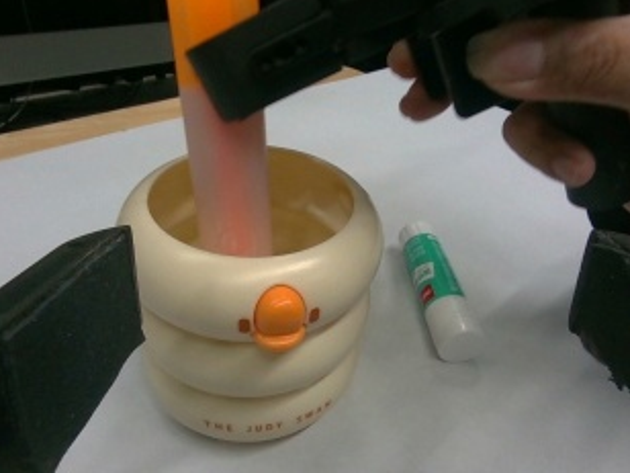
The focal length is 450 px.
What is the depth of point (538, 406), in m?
0.220
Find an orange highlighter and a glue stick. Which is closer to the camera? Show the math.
Orange highlighter: at (209, 5), depth ≈ 12.9 cm
Glue stick: at (453, 324), depth ≈ 22.8 cm
Comparison: 12.9 < 22.8
Answer: orange highlighter
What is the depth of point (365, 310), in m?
0.188
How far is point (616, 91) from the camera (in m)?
0.111
